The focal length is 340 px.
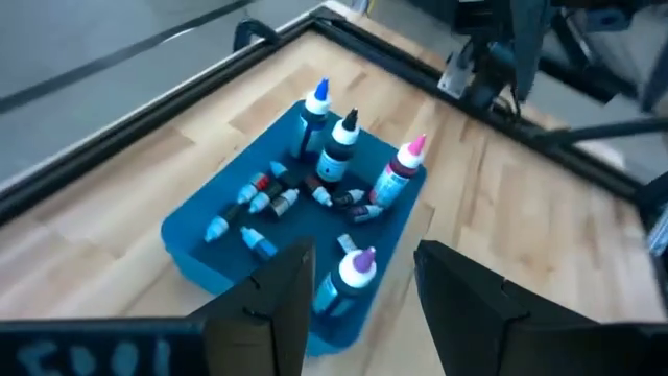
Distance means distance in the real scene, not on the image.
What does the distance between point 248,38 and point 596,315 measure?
2.214 feet

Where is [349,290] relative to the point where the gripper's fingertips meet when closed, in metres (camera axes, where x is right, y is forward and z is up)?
(0.001, 0.185, -0.067)

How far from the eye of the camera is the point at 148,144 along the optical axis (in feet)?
1.29

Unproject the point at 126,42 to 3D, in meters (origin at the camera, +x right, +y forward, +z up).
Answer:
(-1.155, 1.839, 0.821)

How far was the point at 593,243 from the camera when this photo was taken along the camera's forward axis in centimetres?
51.6

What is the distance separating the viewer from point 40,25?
5.669ft

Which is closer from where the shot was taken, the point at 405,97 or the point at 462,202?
the point at 462,202

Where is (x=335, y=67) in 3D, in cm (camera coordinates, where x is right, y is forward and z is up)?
(-0.2, 62.0, 22.8)

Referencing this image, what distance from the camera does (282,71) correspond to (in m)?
0.56

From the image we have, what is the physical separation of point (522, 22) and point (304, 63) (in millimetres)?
445

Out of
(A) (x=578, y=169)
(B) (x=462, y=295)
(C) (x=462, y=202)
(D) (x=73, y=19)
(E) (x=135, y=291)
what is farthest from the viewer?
(D) (x=73, y=19)

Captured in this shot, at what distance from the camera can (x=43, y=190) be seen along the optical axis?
32.2 centimetres

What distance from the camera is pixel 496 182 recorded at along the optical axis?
1.781 ft

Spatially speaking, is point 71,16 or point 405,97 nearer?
point 405,97

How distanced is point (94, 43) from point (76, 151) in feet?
6.17

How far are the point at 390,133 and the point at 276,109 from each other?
0.18 meters

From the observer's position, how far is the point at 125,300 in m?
0.29

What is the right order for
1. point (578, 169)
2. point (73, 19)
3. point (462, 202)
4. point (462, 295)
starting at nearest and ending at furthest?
point (462, 295) → point (462, 202) → point (578, 169) → point (73, 19)

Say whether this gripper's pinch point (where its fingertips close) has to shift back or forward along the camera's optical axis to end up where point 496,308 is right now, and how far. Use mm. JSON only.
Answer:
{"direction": "back", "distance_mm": 47}

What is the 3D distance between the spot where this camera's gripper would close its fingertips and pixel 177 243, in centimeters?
24.9

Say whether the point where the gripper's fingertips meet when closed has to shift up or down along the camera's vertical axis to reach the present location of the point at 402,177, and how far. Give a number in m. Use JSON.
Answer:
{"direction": "up", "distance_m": 0.036}

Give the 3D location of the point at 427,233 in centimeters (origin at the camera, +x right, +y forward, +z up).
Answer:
(11.7, 43.6, -5.4)

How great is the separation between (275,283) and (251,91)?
1.590ft

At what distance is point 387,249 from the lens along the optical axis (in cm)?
37.4

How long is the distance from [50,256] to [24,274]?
0.02m

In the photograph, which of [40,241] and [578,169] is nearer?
[40,241]

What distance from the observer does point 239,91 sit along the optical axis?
1.644 feet
